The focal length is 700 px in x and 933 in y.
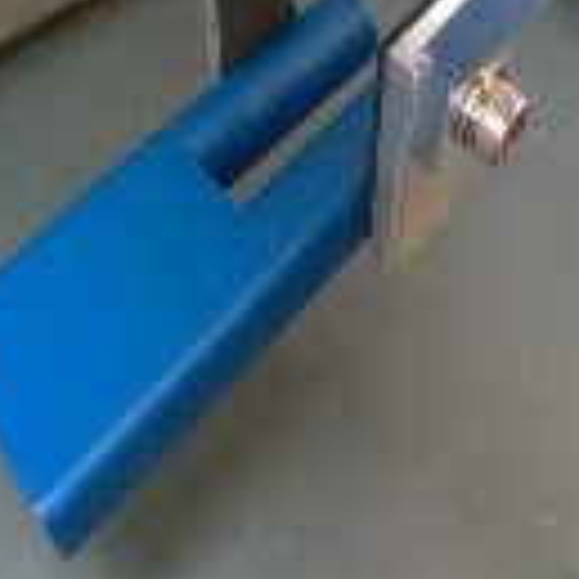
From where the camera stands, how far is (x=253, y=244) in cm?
12.5

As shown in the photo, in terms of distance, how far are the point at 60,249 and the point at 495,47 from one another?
0.259ft

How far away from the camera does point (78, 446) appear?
108 mm

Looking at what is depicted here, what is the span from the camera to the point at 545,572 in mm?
157

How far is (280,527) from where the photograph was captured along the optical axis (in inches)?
6.26

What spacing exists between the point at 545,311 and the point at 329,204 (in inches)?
3.38

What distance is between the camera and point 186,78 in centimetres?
22.0

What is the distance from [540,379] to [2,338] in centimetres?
12.8

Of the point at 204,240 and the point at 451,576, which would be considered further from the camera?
the point at 451,576

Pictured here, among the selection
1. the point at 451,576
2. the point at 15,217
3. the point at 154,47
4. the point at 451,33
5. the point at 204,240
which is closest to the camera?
the point at 451,33

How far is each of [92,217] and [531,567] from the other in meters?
0.11

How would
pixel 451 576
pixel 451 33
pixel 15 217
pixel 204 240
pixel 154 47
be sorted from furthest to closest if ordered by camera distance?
pixel 154 47 → pixel 15 217 → pixel 451 576 → pixel 204 240 → pixel 451 33

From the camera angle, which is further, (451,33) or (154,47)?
(154,47)

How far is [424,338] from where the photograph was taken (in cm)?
18.2

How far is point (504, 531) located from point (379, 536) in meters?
0.03

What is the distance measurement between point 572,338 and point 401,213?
0.08 metres

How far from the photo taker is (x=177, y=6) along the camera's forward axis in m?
0.23

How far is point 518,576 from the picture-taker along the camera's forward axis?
6.14 inches

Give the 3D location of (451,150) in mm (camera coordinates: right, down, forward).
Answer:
(28, -18, 119)

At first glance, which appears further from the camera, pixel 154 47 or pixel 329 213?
pixel 154 47

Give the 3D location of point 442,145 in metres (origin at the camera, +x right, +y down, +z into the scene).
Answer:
(0.025, -0.018, 0.115)

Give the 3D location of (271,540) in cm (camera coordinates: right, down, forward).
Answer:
(-0.4, 4.2, 15.8)

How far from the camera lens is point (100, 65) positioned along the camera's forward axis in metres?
0.22
